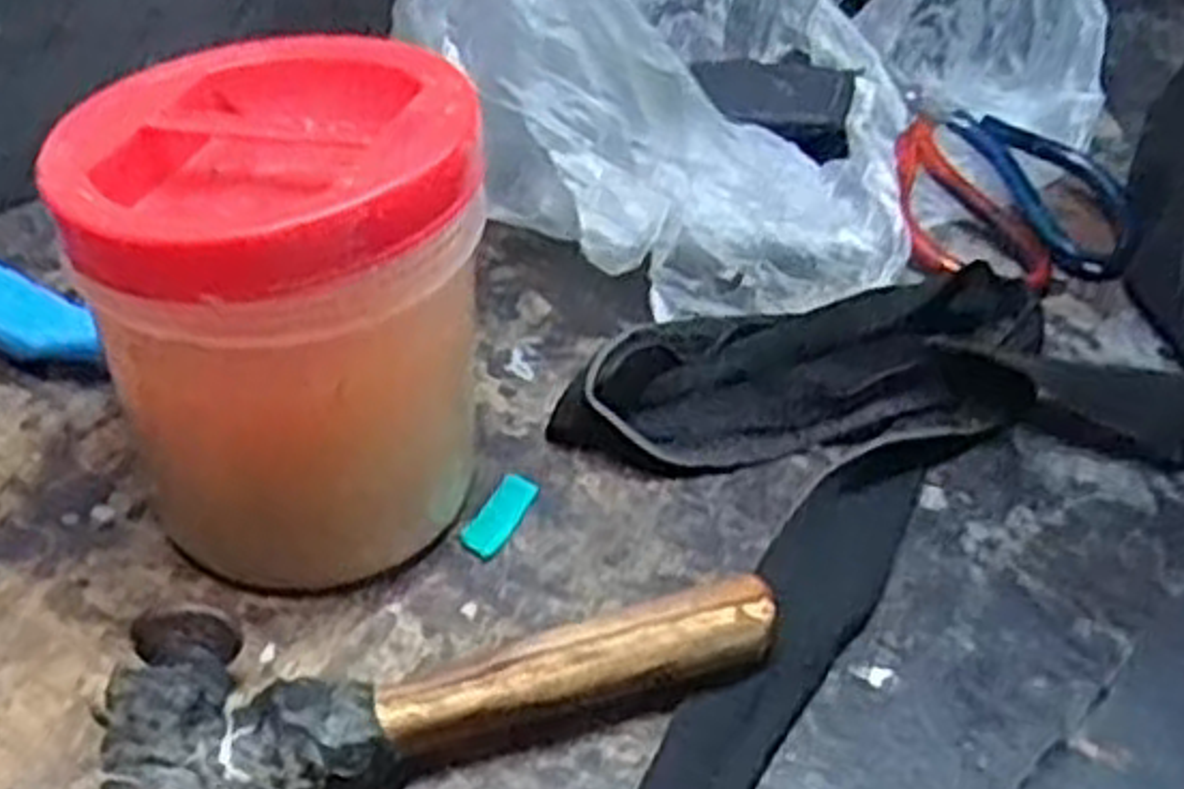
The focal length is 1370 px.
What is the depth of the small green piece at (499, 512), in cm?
46.7
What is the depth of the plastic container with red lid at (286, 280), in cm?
43.0
